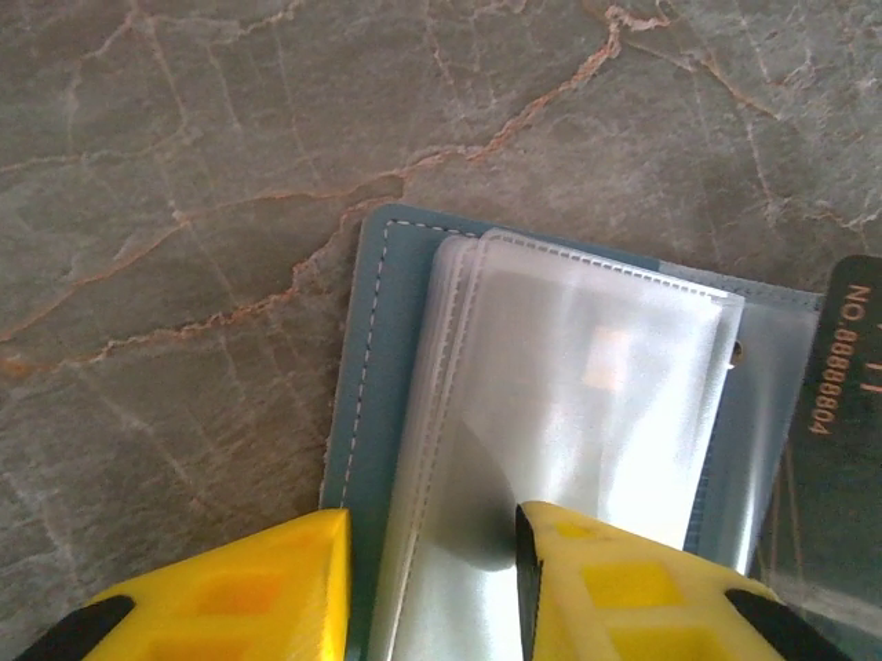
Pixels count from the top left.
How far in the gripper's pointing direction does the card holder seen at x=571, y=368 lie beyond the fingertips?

1.5 cm

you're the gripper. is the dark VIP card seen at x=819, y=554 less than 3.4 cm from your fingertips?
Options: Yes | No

No

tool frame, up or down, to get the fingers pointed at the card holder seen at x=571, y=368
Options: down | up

up

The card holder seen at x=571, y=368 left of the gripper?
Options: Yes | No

No

